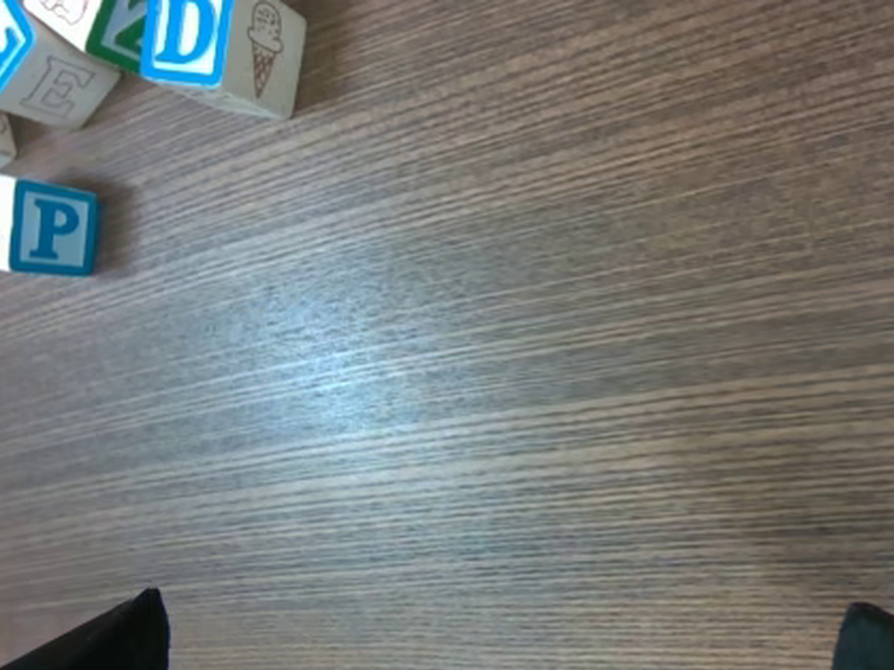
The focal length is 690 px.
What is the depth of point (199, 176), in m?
0.225
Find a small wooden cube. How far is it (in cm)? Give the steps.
Location: (22, 222)
Endpoints: (14, 270), (29, 182)
Size in pixels = √((29 − 14)² + (270 − 182)²) = 89 px
True size ≈ 2.9 cm
Distance from the camera = focal length × true size ÷ size in pixels = 690 × 2.9 ÷ 89 = 22.5 cm
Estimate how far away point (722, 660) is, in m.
0.174
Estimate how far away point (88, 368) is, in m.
0.247
